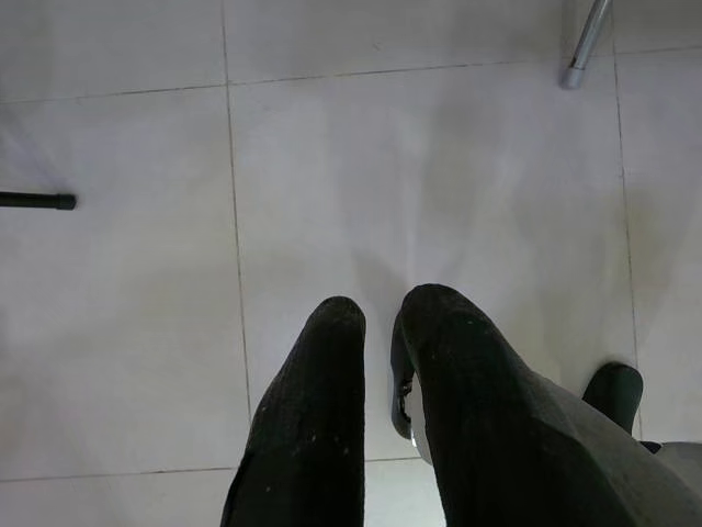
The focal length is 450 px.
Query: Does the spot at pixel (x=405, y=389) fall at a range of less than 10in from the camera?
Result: no
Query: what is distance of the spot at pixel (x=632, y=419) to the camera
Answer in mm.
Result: 652mm
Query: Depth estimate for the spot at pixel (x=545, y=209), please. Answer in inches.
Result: 26.2in
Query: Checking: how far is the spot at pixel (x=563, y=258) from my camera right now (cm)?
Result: 66.6cm
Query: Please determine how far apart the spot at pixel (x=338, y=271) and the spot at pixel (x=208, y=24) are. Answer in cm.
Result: 43.6cm
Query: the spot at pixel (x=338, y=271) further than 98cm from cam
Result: no
